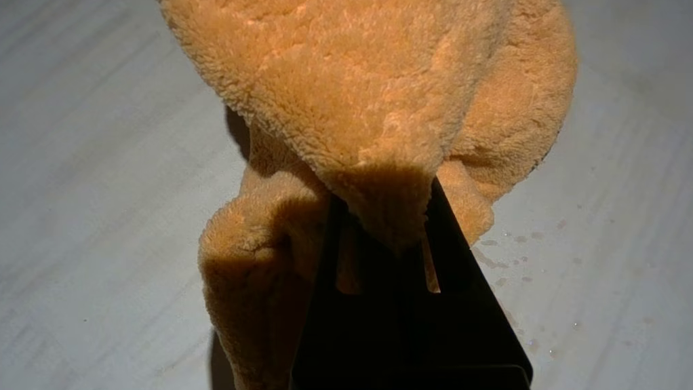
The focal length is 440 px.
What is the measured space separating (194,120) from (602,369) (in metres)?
0.221

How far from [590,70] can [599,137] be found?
37 millimetres

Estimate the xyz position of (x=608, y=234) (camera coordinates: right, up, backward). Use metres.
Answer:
(0.124, -0.019, -0.207)

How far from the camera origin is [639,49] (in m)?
0.227

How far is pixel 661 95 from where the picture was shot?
22.2 cm

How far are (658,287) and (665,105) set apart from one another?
9.3 cm

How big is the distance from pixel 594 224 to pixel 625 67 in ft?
0.286

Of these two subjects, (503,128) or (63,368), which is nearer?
(503,128)

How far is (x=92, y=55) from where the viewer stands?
219 millimetres

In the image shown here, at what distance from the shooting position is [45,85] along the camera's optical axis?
0.708ft

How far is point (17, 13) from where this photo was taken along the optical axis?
223mm

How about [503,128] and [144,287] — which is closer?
[503,128]

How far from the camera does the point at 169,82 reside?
0.712ft

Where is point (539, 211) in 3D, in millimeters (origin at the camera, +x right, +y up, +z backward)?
(92, -8, -209)

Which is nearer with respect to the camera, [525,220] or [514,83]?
[514,83]

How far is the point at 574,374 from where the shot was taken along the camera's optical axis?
195mm

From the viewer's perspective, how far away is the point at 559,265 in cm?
20.4

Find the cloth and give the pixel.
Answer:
(356,68)
